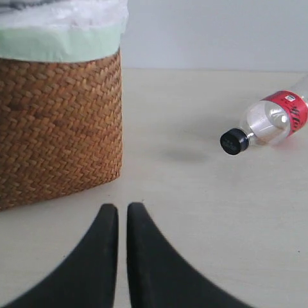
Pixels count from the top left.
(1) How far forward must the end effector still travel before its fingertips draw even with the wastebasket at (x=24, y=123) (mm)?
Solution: The approach-axis offset between the TCP and the wastebasket at (x=24, y=123) is 155 mm.
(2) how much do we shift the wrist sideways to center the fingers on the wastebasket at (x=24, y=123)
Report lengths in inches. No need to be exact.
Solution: The arm's lateral step to align the jaws with the wastebasket at (x=24, y=123) is 3 in left.
